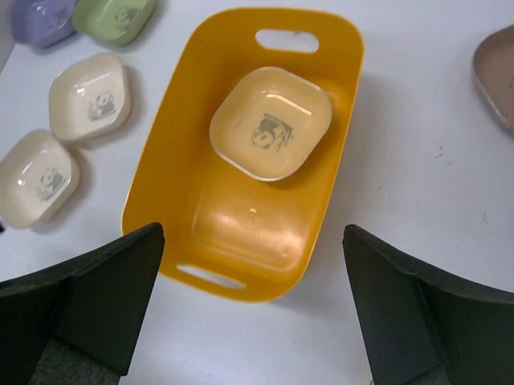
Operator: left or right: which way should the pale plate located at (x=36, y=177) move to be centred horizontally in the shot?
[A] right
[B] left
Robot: [A] right
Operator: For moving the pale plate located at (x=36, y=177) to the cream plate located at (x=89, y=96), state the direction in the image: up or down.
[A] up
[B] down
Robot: [A] up
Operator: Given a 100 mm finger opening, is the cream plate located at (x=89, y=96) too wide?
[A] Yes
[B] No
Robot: [A] Yes
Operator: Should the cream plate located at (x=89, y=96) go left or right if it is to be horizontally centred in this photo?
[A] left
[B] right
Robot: [B] right
